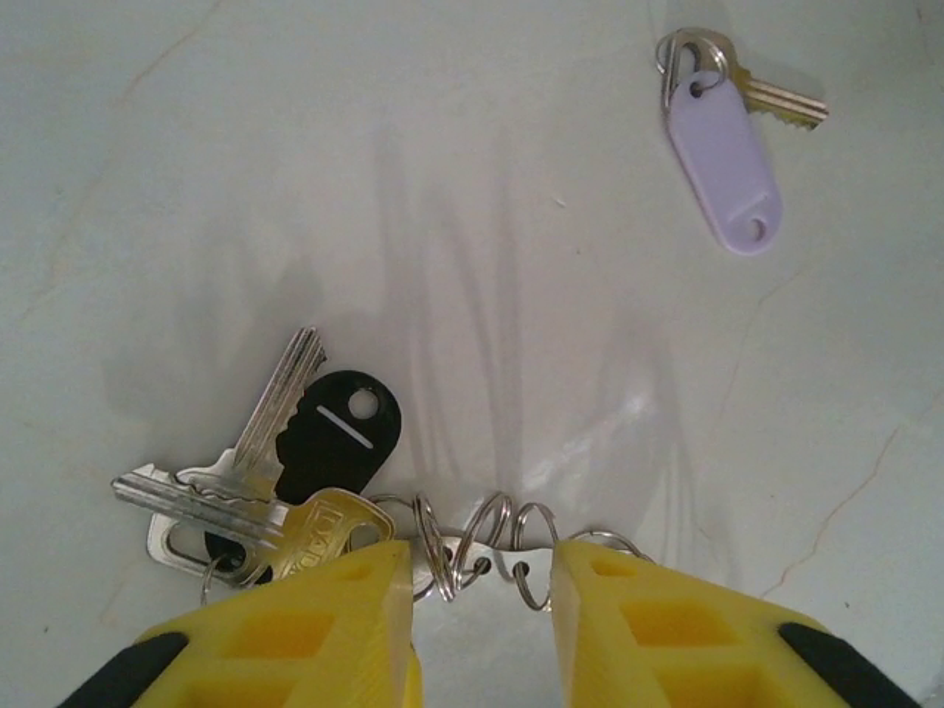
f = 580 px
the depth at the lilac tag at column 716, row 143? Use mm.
Looks like 147 millimetres.
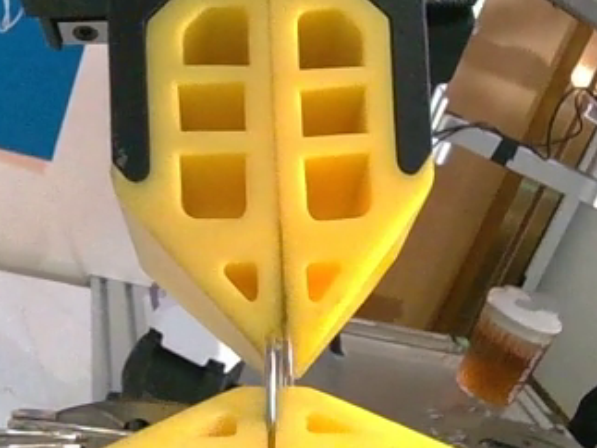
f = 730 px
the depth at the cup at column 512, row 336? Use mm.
Looks like 836 millimetres.
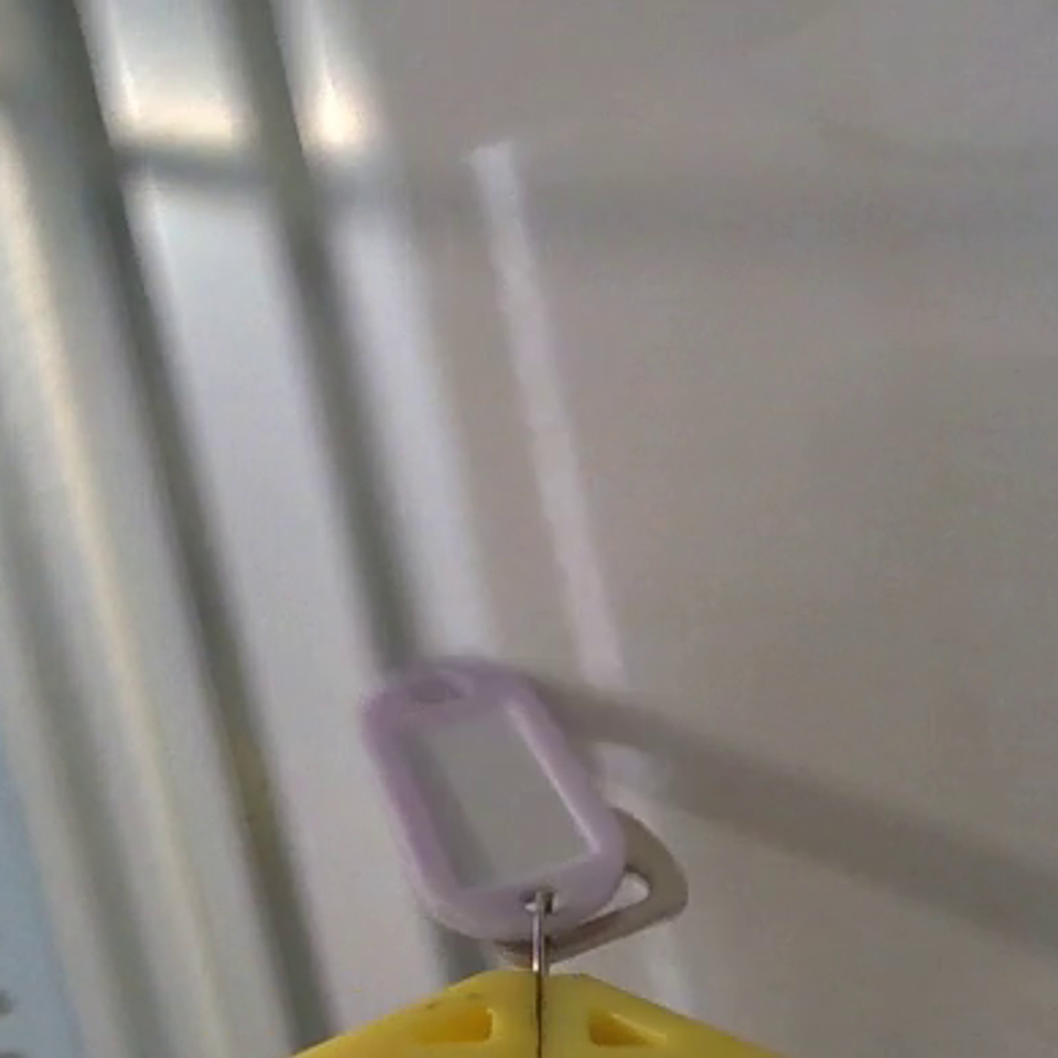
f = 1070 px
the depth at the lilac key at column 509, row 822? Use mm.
Looks like 131 millimetres.
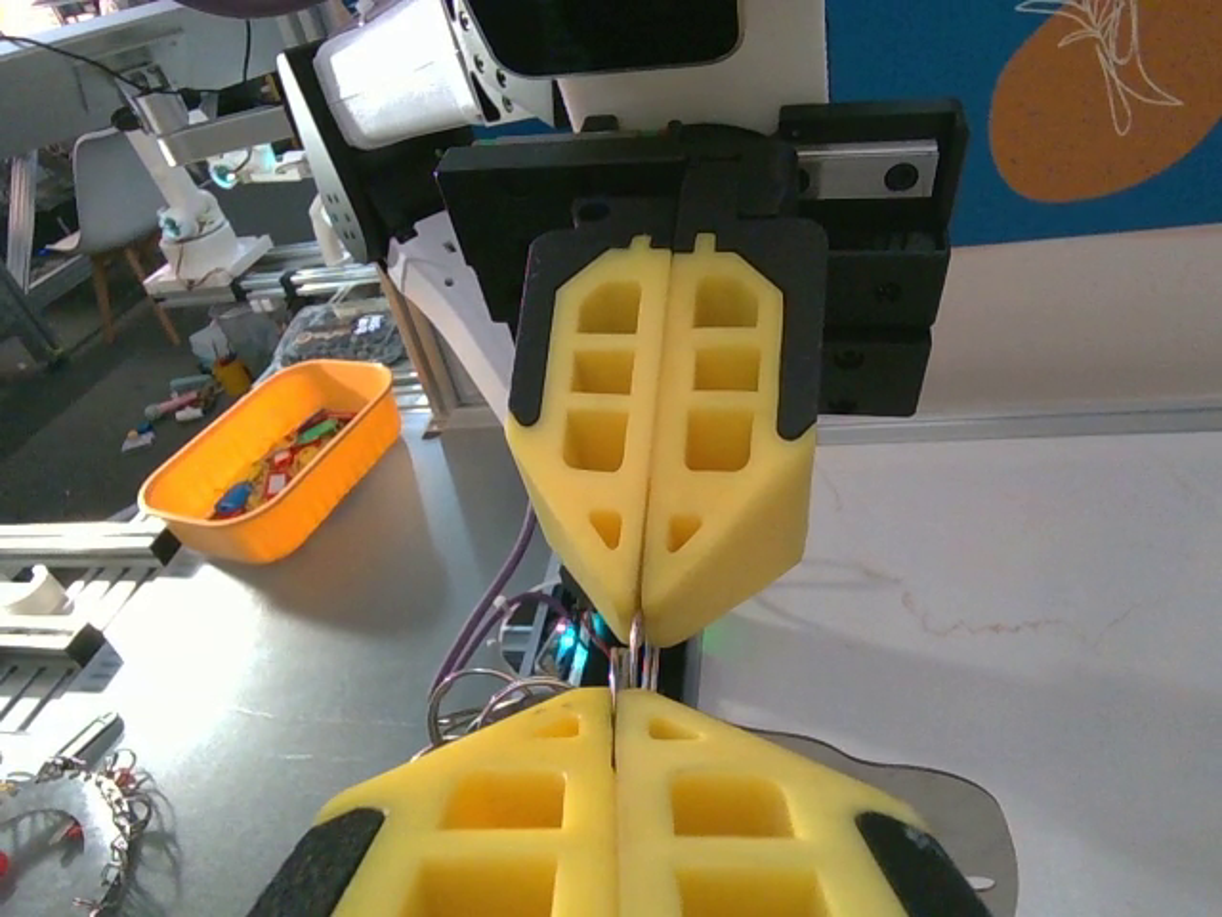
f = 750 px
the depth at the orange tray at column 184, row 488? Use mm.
Looks like 707 millimetres.
